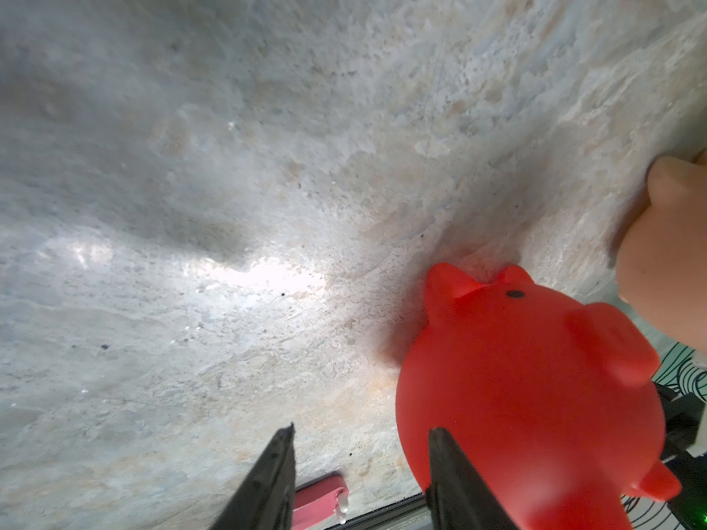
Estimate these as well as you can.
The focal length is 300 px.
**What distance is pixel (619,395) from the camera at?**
About 10.2 cm.

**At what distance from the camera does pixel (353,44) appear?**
8.8 cm from the camera.

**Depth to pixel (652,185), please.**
About 18.7 cm.

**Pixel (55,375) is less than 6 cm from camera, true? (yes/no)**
no

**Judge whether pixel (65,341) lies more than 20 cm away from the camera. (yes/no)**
no

